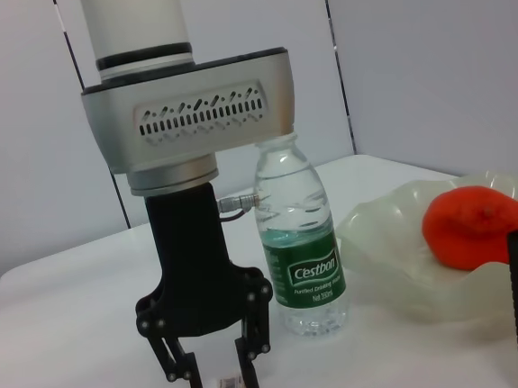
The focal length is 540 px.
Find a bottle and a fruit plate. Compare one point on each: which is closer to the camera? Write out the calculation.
Bottle: pixel (295, 221), depth ≈ 41.7 cm
Fruit plate: pixel (385, 248), depth ≈ 52.0 cm
Compare the depths: 41.7 < 52.0
Closer: bottle
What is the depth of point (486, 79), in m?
0.626
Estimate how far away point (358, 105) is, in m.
0.903
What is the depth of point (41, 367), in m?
0.507
